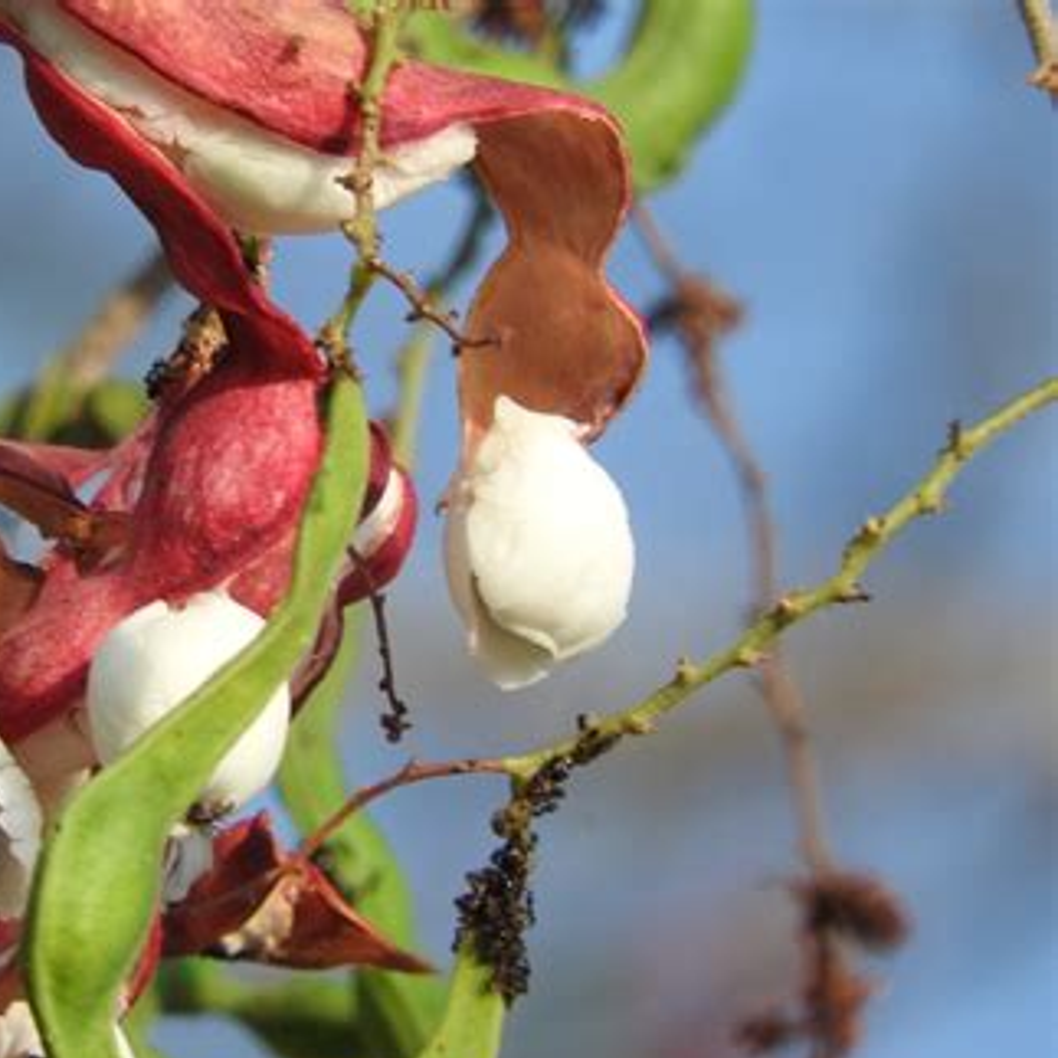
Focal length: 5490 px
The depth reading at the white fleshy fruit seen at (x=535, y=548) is 44 cm.
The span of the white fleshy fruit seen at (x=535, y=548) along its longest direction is 2 cm.
